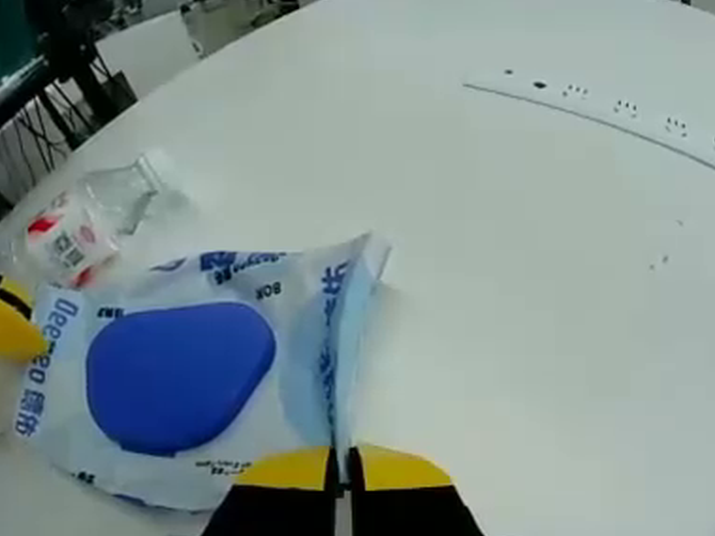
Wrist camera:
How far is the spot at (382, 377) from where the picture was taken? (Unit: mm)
That's 151 millimeters.
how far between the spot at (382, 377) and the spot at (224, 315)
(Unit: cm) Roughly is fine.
roughly 8 centimeters
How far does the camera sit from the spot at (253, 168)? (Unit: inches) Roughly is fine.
Somewhere near 11 inches.
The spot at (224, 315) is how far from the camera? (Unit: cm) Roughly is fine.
Somewhere near 17 centimeters.
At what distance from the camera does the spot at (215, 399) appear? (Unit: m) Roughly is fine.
0.15 meters.
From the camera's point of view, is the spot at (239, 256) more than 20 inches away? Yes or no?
No.
